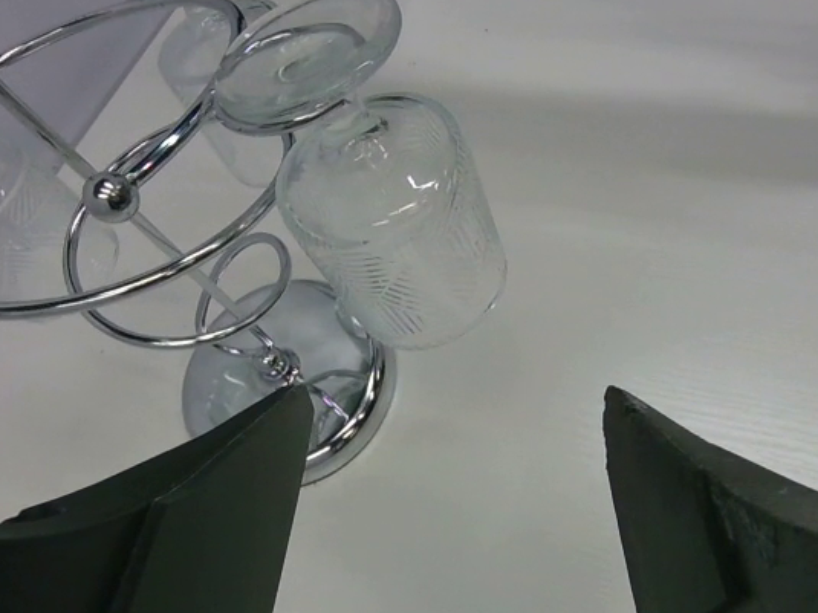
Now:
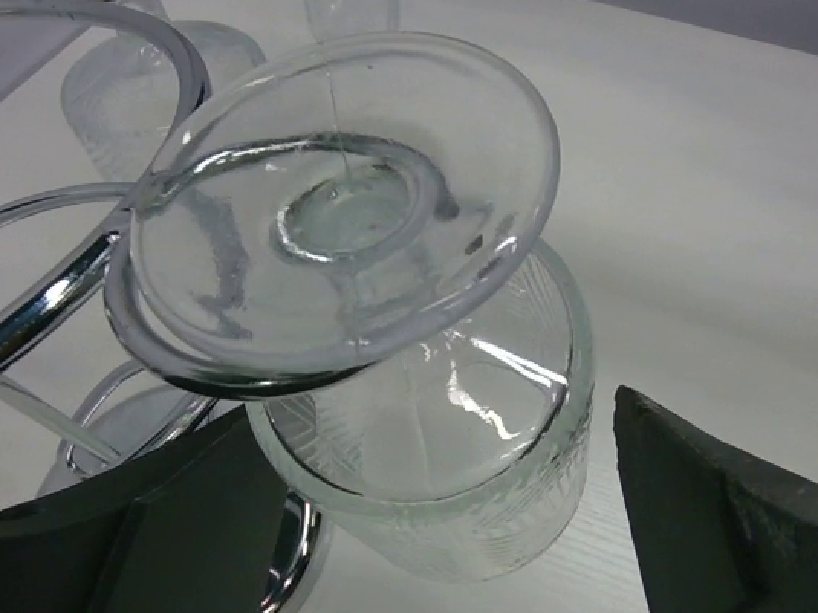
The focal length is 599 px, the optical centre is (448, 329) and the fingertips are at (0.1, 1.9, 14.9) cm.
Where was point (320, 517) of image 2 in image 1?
[381, 372]
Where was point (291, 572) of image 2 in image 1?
[362, 410]
